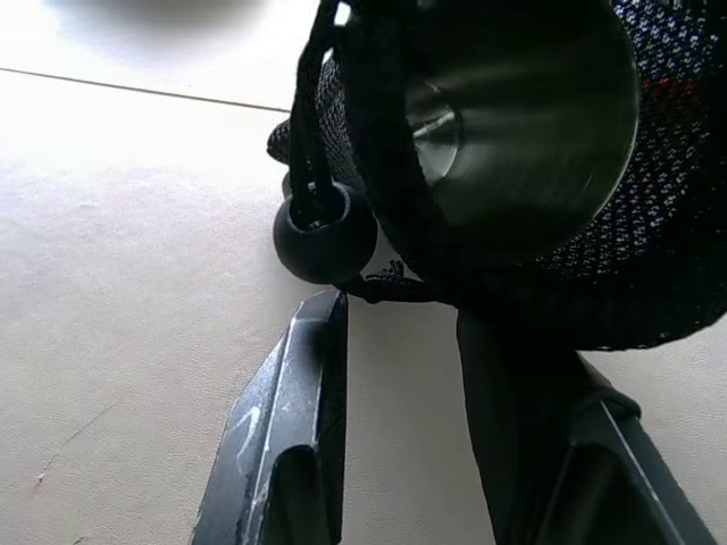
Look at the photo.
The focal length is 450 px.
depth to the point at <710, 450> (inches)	4.4
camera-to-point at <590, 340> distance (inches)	2.5
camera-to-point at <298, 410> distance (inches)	2.4
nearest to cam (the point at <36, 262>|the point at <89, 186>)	point at <36, 262>
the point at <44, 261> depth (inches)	6.8
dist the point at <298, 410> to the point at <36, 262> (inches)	6.4
